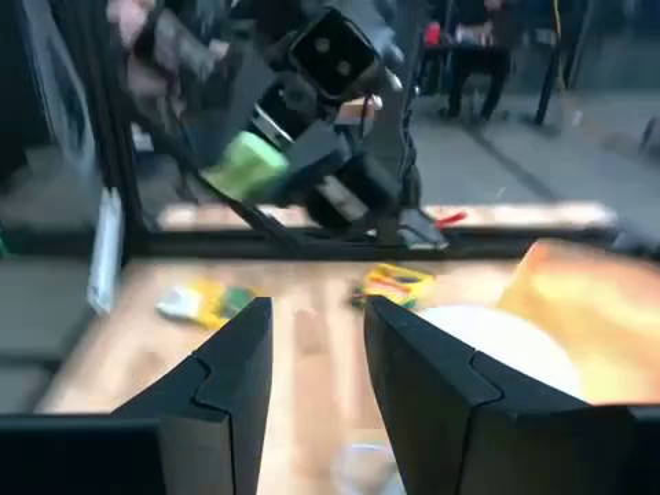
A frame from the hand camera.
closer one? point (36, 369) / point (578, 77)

point (36, 369)

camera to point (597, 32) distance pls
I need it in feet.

13.8

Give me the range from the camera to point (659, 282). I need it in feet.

1.7

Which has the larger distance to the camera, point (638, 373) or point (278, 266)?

point (278, 266)

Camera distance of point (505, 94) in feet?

14.6

